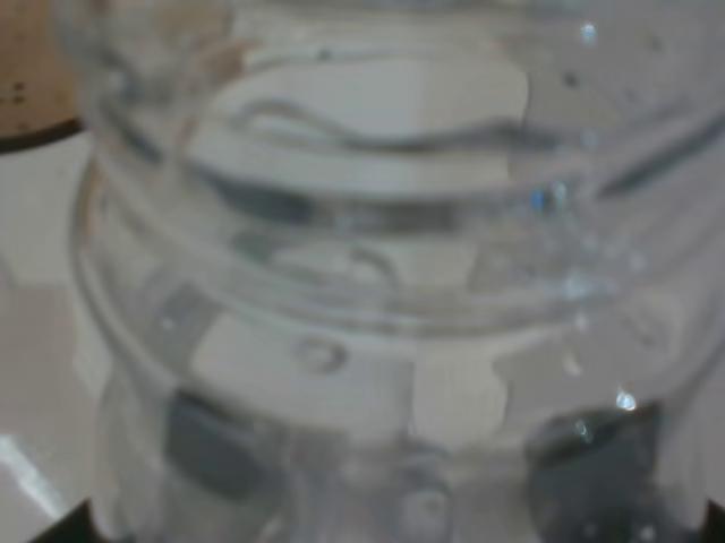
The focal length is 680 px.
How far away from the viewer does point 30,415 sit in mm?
187

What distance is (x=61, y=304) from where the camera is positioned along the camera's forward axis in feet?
0.627

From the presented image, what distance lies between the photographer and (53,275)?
18.8 centimetres

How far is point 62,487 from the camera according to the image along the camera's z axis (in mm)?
201

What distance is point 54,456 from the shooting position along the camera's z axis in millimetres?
197

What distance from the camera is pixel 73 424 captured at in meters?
0.199

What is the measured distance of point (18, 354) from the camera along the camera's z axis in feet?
0.597
